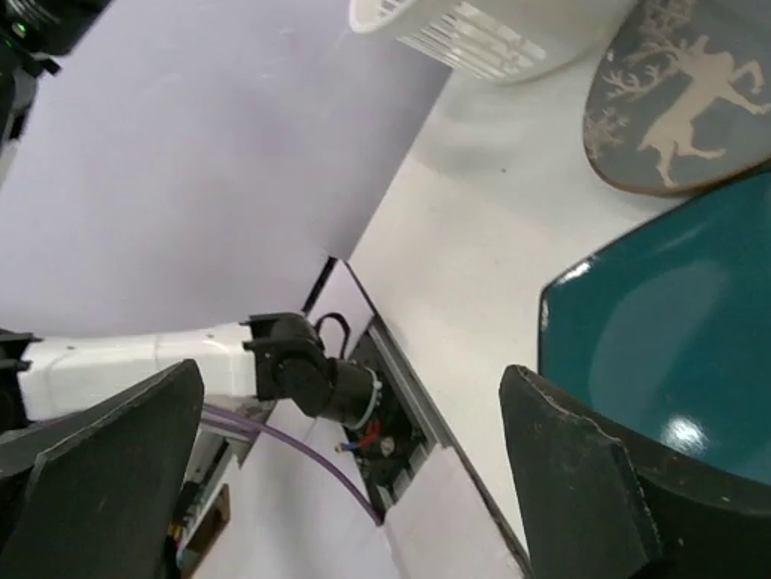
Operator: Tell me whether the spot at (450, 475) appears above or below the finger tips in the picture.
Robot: The spot at (450, 475) appears below the finger tips in the picture.
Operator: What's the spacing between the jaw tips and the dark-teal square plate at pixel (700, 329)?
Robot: Around 0.240 m, I'd say.
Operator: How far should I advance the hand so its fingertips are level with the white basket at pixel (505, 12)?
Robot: 0.377 m in the pointing direction.
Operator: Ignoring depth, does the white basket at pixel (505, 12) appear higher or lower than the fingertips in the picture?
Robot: In the picture, the white basket at pixel (505, 12) appears higher than the fingertips.
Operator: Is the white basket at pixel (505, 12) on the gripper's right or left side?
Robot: My answer: right.
